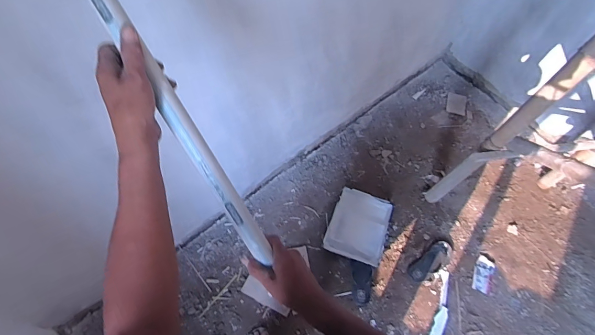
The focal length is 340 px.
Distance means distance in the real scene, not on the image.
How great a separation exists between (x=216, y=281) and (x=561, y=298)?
1.56 m

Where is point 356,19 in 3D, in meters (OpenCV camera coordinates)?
(0.227, -0.569, 1.292)

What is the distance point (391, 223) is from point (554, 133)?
1212mm

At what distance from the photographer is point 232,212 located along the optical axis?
50.0cm

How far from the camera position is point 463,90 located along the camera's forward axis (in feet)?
7.19

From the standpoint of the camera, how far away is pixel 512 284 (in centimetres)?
155.6

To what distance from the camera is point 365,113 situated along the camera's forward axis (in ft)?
6.68

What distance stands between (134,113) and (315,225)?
1.33m

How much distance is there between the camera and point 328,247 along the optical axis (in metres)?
1.59

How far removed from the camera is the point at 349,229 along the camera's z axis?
1633mm

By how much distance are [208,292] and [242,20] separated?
111.9cm

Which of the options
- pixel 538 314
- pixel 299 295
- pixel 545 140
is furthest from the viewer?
pixel 545 140

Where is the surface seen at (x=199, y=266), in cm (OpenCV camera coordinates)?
(-44.2, 44.4, 151.2)

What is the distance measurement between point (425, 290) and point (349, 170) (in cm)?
69.6

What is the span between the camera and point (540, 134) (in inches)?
77.86

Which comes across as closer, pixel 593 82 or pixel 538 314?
pixel 538 314

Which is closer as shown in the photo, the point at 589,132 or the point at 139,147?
the point at 139,147

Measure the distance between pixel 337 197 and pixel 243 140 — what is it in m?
0.63

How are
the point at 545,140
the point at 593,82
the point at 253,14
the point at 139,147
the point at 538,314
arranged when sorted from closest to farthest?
the point at 139,147 → the point at 253,14 → the point at 538,314 → the point at 593,82 → the point at 545,140

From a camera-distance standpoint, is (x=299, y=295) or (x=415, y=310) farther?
(x=415, y=310)

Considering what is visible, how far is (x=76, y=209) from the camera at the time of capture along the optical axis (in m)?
1.04

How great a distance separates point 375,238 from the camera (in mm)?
1607

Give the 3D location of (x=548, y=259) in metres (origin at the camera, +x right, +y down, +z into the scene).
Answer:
(1.222, 0.451, 1.638)
